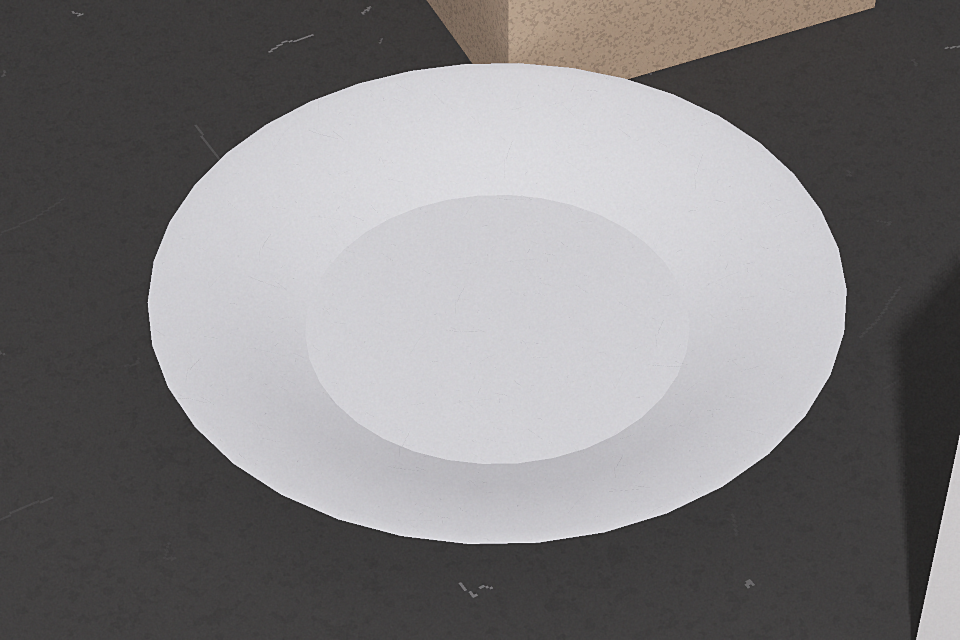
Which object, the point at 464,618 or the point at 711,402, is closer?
the point at 464,618

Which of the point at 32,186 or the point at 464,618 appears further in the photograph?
the point at 32,186

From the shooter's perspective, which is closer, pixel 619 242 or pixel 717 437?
pixel 717 437

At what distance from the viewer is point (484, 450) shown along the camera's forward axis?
486mm

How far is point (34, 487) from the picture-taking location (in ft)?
1.591

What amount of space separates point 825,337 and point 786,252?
0.034 meters

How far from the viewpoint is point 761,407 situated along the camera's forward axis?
0.478 metres

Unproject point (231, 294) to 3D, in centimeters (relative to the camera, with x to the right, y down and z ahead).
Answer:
(-6.0, -0.6, 51.2)

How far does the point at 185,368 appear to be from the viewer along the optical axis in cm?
48.6

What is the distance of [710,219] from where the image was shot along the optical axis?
0.532 meters

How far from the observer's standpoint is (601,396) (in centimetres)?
49.8

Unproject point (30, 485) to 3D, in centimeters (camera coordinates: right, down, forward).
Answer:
(-10.4, 3.8, 48.6)

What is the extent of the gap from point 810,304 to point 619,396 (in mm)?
51

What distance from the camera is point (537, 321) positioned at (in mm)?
516

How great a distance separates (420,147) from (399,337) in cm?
6.4

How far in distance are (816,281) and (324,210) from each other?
4.99 inches

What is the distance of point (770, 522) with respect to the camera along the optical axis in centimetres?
47.4

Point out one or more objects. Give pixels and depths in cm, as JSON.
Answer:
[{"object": "plate", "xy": [497, 303], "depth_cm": 52.1}]
